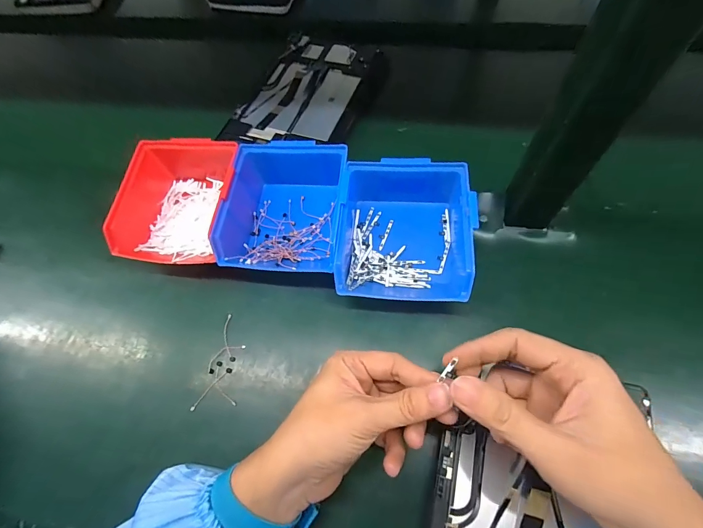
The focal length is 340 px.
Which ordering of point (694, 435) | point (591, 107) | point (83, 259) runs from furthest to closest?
point (83, 259) > point (694, 435) > point (591, 107)

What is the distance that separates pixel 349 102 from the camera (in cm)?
45.5

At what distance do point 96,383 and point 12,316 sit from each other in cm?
14.9

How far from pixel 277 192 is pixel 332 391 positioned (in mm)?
265

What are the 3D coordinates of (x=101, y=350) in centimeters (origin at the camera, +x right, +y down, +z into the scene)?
(-26.2, 9.1, 36.0)

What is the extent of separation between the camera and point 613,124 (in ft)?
0.807

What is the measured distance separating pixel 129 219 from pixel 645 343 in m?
0.536

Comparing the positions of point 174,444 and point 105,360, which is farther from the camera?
point 105,360

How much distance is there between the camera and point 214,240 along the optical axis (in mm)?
336

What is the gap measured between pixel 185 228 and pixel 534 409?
1.216 ft

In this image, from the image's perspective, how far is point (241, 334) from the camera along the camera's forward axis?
1.159 feet

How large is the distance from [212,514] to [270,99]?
18.28 inches

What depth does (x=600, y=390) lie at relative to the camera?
192 mm

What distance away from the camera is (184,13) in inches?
37.45

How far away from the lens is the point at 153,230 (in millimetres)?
398

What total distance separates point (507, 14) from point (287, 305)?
2.671 feet

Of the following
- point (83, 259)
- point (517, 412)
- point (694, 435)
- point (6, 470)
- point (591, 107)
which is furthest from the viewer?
point (83, 259)

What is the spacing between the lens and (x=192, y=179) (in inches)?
17.21

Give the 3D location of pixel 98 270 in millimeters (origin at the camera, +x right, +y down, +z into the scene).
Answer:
(-290, 7, 394)

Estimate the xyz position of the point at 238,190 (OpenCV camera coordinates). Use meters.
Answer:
(-0.120, -0.078, 0.366)

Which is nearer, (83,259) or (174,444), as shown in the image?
(174,444)

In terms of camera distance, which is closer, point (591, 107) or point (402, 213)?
point (591, 107)

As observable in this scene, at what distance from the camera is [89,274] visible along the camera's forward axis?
1.295 feet
